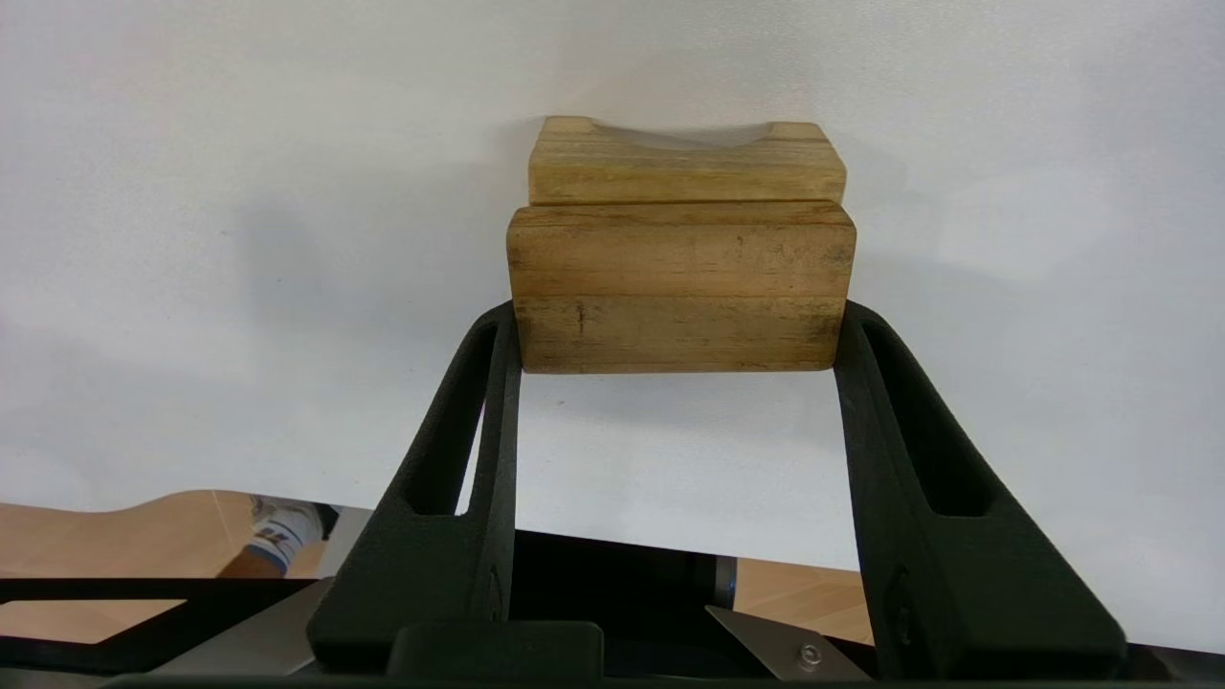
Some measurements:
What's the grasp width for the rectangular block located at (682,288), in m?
0.035 m
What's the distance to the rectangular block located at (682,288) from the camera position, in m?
0.124 m
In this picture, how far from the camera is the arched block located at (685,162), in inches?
5.0 in
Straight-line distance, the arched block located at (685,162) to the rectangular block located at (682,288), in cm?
2.6 cm
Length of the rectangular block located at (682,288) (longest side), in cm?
6.8 cm
